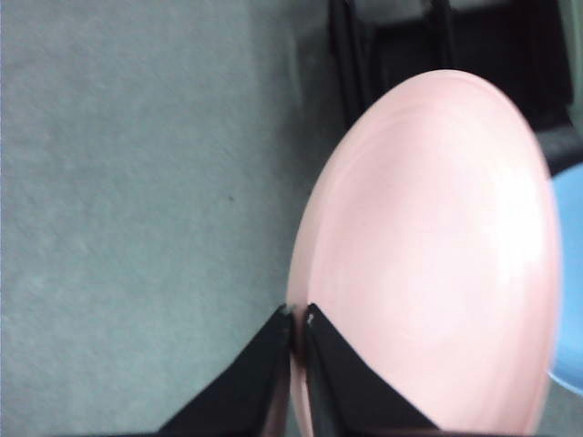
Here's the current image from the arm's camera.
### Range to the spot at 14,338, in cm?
38.4 cm

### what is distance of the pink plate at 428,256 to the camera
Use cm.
19.0 cm

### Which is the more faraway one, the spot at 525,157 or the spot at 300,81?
The spot at 300,81

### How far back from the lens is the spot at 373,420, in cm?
7.0 cm

